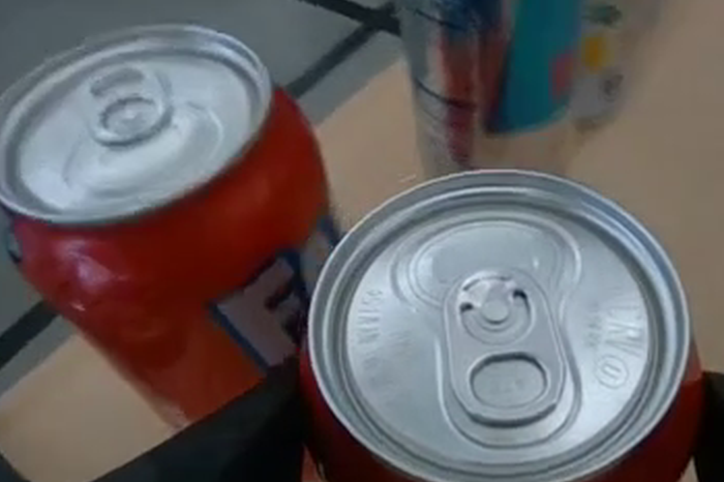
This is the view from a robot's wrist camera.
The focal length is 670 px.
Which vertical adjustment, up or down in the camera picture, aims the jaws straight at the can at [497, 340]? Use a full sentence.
In the camera picture, the jaws need to travel toward the can at [497, 340] by going up.
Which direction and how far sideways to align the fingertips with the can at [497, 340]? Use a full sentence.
The left/right displacement of the can at [497, 340] relative to the tool tip is 4mm to the left.
